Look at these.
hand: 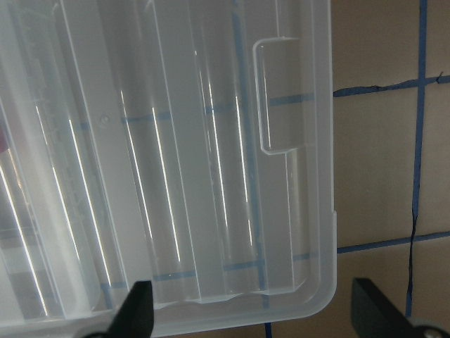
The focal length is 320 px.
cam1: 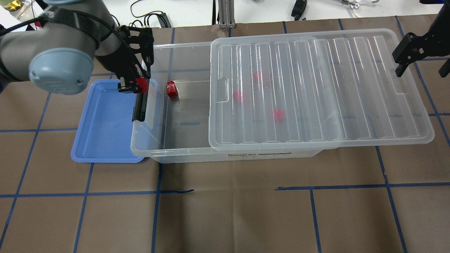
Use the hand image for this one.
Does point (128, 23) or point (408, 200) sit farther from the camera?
Between point (128, 23) and point (408, 200), the more distant from the lens is point (408, 200).
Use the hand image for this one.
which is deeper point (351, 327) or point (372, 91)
In terms of distance to the camera, between point (351, 327) and point (372, 91) the larger belongs to point (351, 327).
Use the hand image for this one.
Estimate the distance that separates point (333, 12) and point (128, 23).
The straight-line distance between point (333, 12) and point (128, 23) is 252 mm.
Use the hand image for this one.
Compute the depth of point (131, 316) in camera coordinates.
Looking through the camera, point (131, 316) is about 115 mm away.
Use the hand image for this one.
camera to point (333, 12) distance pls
The scene depth at point (333, 12) is 405 mm.
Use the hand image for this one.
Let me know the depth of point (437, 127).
The distance from the camera to point (437, 127) comes out to 459 mm.
